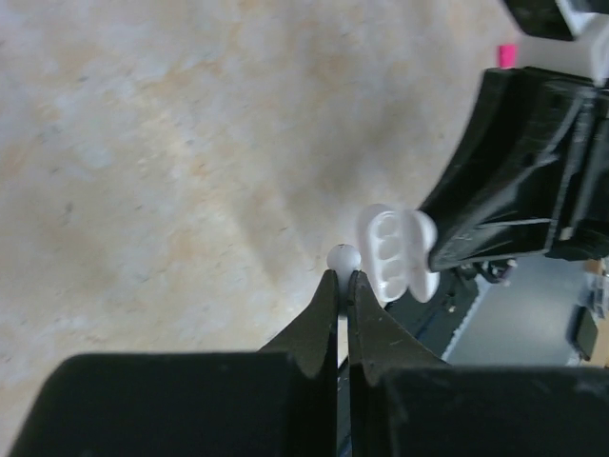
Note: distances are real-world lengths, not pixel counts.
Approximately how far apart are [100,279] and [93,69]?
0.108 metres

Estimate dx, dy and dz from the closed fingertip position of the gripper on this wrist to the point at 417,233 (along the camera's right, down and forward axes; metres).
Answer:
(0.049, -0.016, 0.082)

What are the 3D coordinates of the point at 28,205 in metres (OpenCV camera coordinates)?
(-0.130, -0.011, 0.208)

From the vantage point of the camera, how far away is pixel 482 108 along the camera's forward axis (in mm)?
244

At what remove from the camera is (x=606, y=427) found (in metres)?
0.028

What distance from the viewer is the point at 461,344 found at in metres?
0.477

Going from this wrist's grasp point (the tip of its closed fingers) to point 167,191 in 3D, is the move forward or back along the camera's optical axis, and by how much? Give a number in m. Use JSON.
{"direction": "forward", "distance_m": 0.099}

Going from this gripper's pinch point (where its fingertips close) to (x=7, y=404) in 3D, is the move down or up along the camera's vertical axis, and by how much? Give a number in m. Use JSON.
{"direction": "down", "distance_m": 0.066}

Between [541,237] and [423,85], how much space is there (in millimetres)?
208

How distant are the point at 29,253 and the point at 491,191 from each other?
0.239 m

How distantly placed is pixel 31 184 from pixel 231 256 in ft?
0.378

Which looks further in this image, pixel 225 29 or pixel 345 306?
pixel 225 29

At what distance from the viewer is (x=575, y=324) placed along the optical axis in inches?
29.49

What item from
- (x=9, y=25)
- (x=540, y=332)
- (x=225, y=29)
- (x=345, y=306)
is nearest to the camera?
(x=345, y=306)

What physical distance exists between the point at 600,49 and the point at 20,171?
0.299 m

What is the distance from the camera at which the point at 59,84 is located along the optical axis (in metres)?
0.210

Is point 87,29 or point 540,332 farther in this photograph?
point 540,332

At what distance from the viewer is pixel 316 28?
0.299 meters

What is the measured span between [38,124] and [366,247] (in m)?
0.177

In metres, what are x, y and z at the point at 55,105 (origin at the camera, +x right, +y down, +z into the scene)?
(-0.119, -0.059, 0.210)

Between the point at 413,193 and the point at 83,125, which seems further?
the point at 413,193

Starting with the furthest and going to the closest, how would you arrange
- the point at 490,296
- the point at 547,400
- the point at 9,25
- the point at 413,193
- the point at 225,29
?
1. the point at 490,296
2. the point at 413,193
3. the point at 225,29
4. the point at 9,25
5. the point at 547,400

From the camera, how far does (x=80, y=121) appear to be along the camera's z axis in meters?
0.217

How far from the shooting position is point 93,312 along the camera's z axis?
23.1 cm

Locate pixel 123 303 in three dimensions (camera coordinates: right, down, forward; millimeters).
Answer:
(-100, 42, 240)

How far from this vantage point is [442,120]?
0.410 metres

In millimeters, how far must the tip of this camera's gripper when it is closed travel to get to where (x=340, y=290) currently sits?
20
